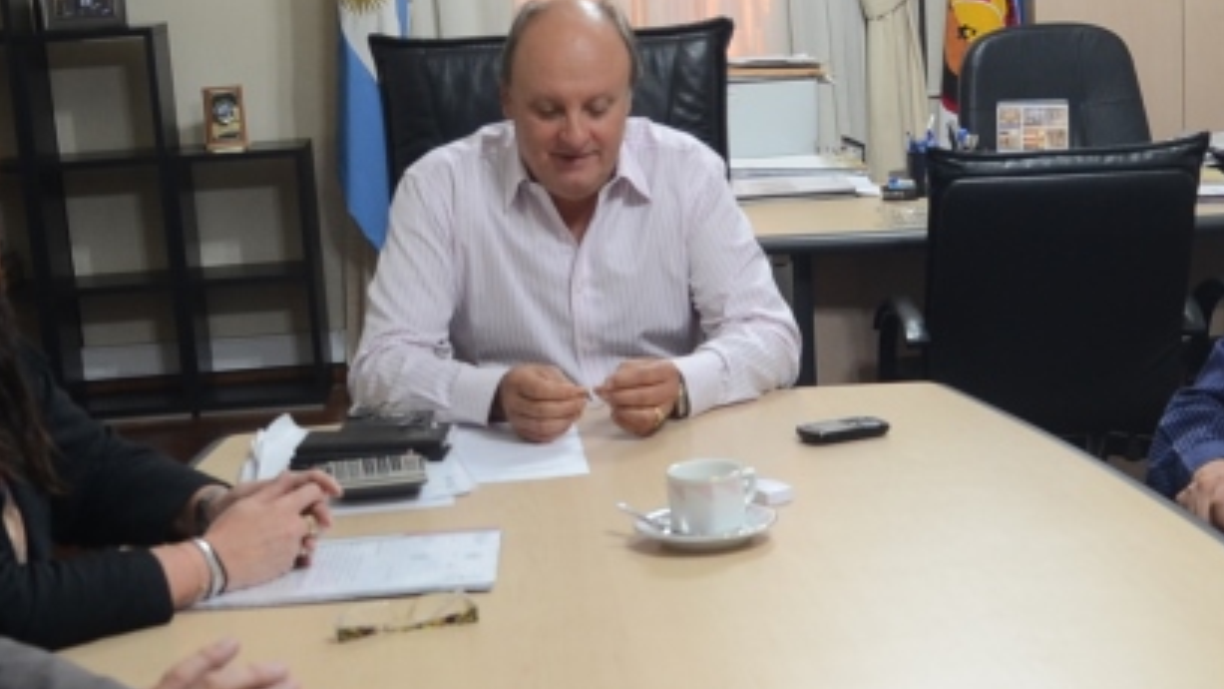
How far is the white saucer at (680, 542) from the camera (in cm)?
207.9
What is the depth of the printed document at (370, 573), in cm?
199.4
